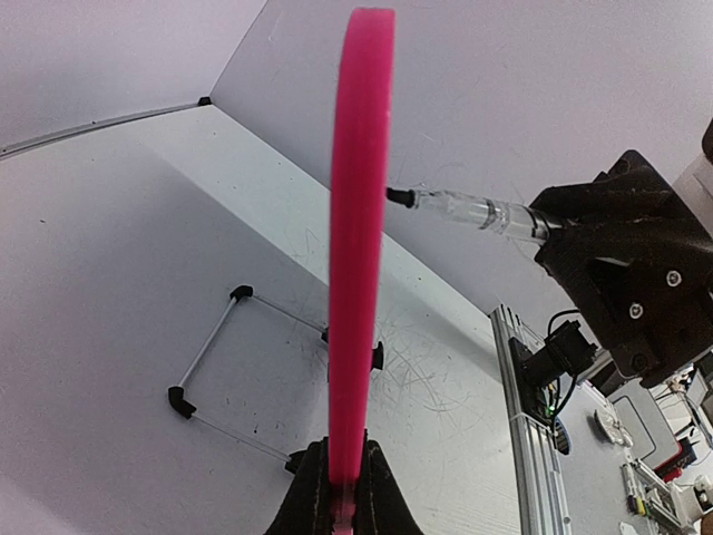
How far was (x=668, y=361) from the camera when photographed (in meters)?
0.120

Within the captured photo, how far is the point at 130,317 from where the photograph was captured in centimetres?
26.8

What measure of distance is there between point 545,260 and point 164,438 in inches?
9.78

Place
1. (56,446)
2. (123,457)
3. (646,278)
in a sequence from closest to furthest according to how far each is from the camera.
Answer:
(646,278) < (56,446) < (123,457)

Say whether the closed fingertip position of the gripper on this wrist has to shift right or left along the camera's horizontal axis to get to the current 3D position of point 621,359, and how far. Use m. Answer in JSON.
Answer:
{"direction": "right", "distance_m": 0.120}

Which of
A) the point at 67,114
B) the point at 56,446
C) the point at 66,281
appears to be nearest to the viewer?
the point at 56,446

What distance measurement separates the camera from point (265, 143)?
2.372 feet

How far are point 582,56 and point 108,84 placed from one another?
0.760m

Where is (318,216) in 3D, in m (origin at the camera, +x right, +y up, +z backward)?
(-0.045, 0.069, -0.593)

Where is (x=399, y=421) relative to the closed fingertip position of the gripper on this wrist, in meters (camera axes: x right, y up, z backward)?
(0.055, -0.117, -0.278)

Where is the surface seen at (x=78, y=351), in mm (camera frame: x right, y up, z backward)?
(-190, -64, -218)

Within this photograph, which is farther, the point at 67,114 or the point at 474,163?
the point at 474,163

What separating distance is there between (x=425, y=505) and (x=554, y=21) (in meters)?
0.744

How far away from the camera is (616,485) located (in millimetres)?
558

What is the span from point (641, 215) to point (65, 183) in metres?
0.446

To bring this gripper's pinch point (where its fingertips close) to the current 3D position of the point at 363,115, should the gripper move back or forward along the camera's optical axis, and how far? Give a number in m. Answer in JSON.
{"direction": "back", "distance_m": 0.050}

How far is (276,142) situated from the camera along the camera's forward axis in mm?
718

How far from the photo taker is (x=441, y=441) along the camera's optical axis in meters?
0.384

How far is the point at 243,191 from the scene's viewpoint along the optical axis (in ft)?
1.671

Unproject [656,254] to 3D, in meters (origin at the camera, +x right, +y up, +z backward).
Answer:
(0.108, 0.002, -0.102)

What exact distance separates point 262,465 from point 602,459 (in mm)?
738

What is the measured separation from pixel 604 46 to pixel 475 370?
0.620m

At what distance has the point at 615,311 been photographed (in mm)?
130

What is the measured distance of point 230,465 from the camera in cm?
23.5

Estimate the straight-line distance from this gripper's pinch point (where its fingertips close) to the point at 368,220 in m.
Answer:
0.074

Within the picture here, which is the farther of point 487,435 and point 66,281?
point 487,435

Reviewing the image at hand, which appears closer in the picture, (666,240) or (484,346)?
(666,240)
